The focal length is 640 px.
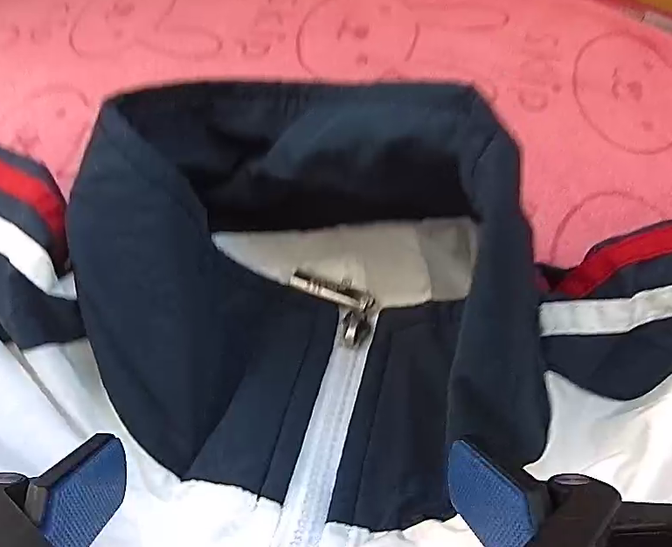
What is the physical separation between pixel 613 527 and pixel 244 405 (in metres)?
0.142

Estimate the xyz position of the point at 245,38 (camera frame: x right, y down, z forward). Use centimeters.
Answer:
(-4.5, -11.9, 31.1)

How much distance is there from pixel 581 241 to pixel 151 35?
23.7cm

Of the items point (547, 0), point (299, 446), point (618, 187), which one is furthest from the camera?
point (547, 0)

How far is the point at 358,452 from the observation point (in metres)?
0.194

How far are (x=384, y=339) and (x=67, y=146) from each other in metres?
0.177

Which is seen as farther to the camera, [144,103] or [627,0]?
[627,0]

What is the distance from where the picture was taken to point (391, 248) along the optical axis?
23.1 centimetres

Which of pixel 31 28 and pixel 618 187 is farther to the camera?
pixel 31 28

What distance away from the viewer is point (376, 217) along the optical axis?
233 mm

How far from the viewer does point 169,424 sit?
0.642 ft

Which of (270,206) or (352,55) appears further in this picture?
(352,55)

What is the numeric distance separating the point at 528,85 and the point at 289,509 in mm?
213

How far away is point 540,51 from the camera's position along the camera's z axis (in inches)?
11.59

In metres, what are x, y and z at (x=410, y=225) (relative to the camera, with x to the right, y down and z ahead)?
(0.027, -0.017, 0.234)

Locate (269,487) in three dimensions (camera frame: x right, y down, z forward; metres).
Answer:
(-0.020, 0.065, 0.190)

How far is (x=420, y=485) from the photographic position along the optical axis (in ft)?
0.620

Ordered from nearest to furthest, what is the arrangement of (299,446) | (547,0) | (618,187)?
1. (299,446)
2. (618,187)
3. (547,0)

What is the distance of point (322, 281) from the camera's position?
0.227 metres

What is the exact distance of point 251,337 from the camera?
217 mm

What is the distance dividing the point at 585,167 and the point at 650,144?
1.48 inches

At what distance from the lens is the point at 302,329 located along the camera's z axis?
0.218m

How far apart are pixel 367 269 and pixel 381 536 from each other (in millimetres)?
91
